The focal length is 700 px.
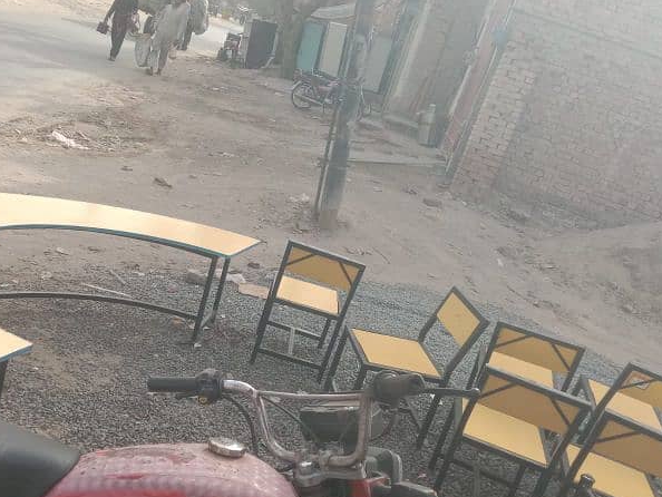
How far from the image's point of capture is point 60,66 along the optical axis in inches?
532

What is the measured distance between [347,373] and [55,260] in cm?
254

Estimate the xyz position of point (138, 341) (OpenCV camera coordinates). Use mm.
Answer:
(-1311, 635, 4672)

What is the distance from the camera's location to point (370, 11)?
25.8 feet

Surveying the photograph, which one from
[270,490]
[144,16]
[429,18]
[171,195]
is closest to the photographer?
[270,490]

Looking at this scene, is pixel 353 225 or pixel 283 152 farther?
pixel 283 152

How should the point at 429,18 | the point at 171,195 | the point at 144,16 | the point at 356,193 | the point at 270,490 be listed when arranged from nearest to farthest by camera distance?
the point at 270,490
the point at 171,195
the point at 356,193
the point at 429,18
the point at 144,16

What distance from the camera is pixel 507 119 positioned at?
11387 mm

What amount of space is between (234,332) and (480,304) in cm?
354

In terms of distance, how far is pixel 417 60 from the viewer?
1888 cm

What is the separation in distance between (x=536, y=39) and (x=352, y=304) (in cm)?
657

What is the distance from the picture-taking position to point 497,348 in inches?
188

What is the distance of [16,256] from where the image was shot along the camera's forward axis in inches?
213

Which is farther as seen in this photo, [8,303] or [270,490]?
[8,303]

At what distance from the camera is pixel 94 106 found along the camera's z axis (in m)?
11.1

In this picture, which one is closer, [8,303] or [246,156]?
[8,303]

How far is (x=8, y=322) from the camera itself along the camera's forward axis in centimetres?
437

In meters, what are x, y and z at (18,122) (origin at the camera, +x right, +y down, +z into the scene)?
(-4.09, -1.66, 8.93)

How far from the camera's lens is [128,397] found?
3917 mm

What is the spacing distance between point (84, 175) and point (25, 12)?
15.3 m

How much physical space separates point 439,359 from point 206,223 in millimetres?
2984

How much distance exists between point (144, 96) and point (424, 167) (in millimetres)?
5560

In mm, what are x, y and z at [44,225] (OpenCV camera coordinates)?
(-1794, -143, 4262)
